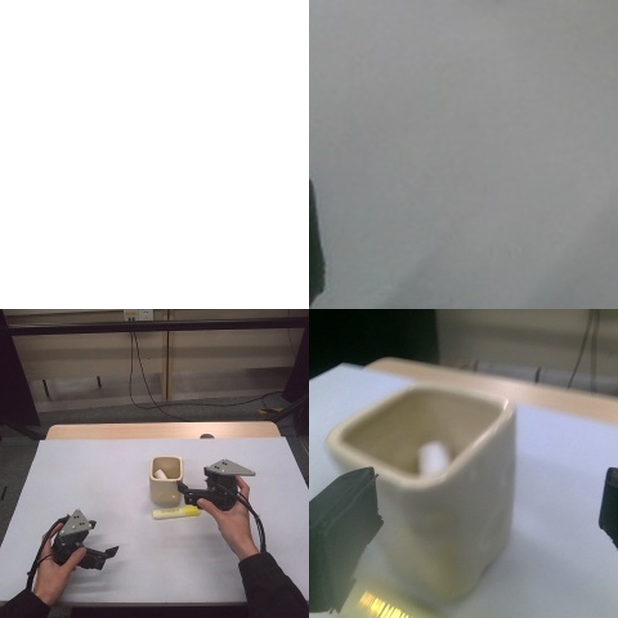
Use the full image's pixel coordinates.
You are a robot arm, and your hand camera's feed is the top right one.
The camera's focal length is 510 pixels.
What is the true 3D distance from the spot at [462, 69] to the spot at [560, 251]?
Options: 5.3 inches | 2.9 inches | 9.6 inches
2.9 inches
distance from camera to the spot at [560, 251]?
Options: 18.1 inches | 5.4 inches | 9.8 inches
5.4 inches
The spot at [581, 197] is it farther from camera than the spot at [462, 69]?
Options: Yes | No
No
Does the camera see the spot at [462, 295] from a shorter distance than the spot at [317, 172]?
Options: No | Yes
Yes
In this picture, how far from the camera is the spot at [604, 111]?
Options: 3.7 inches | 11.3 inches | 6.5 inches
6.5 inches
